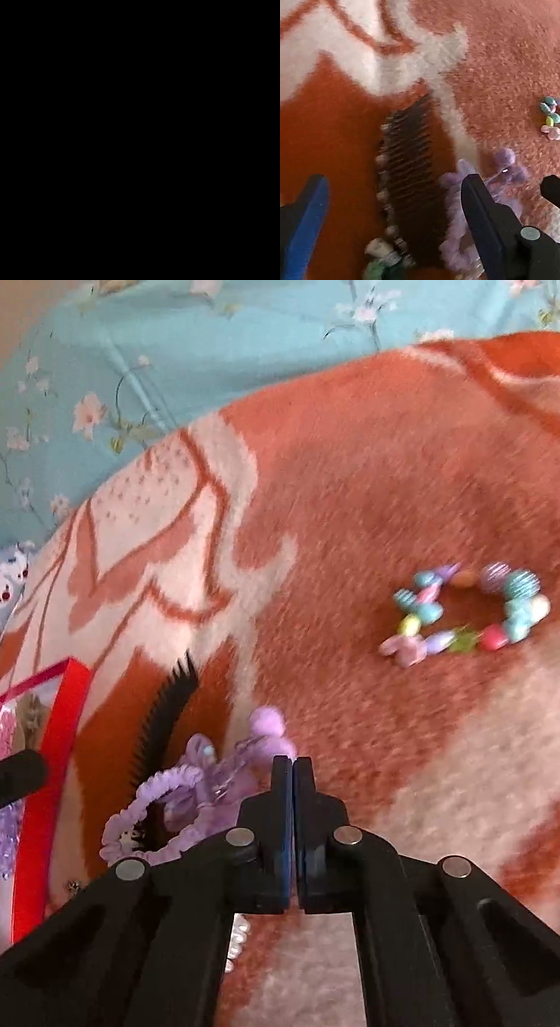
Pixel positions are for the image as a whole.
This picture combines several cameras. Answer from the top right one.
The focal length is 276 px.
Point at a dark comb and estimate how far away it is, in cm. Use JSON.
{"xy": [414, 172], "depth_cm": 18.7}
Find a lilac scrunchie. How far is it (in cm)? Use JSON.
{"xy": [459, 244], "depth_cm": 14.1}
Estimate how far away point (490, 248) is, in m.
0.076
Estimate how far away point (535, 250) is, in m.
0.064
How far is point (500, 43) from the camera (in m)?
0.282
